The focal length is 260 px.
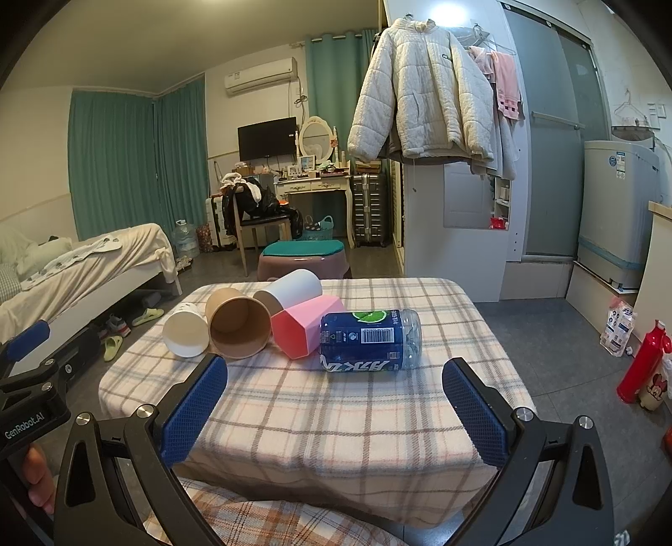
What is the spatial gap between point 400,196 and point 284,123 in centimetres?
159.4

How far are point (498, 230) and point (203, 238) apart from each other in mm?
2962

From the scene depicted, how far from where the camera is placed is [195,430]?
71mm

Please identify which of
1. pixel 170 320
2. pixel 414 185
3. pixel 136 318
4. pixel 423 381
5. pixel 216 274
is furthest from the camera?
pixel 216 274

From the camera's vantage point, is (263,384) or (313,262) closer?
(263,384)

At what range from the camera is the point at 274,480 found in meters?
0.202

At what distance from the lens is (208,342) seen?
1.096ft

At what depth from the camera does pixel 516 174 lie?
1.049 metres

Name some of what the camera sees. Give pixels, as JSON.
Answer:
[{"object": "red bottle", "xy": [641, 361]}]

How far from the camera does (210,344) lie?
13.52 inches

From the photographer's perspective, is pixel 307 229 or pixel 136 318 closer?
pixel 136 318

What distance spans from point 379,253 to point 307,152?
133.8 centimetres

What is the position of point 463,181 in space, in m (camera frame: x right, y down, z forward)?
(0.767, -0.604, 1.340)

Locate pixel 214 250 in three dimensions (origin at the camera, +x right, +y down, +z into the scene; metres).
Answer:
(-1.454, -0.378, 2.845)

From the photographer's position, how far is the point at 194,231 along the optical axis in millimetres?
2719

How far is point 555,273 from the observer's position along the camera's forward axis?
1220 mm

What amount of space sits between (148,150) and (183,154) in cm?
61.4

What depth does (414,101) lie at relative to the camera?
83.3 centimetres
